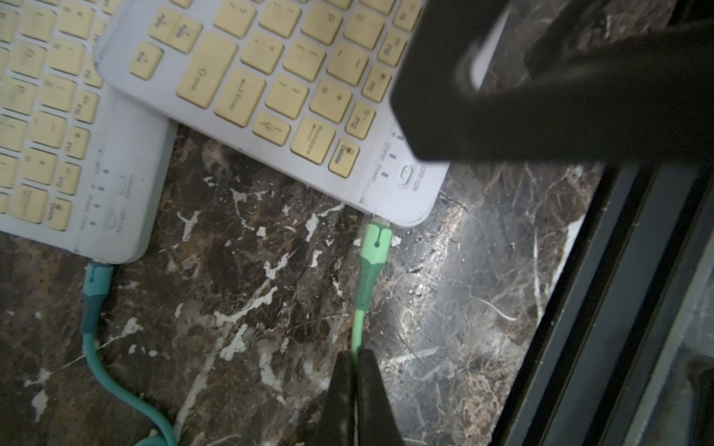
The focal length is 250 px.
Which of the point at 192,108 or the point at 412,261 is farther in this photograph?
the point at 412,261

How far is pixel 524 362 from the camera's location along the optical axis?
0.434ft

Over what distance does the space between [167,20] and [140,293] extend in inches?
4.62

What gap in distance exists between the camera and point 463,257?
0.13m

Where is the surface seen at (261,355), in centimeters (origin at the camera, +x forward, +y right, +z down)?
(12.7, -4.7, 6.4)

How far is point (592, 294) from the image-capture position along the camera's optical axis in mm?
132

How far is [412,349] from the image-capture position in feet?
0.42

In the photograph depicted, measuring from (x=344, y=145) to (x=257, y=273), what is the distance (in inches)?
2.94

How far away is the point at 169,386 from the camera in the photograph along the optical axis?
126 mm

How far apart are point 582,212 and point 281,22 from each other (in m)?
0.17

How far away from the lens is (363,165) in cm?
10.2

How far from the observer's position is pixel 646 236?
0.433ft

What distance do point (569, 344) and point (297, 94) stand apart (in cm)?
17.8

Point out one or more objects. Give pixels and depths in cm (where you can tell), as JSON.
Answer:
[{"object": "teal cable", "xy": [92, 347]}, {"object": "dark marble bench", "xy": [251, 278], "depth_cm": 12.7}, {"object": "thin light-green cable", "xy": [357, 328]}]

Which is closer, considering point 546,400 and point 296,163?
point 296,163

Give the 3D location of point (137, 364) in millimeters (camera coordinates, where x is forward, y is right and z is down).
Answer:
(126, -110, 67)

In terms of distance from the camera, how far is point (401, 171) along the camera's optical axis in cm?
10.3
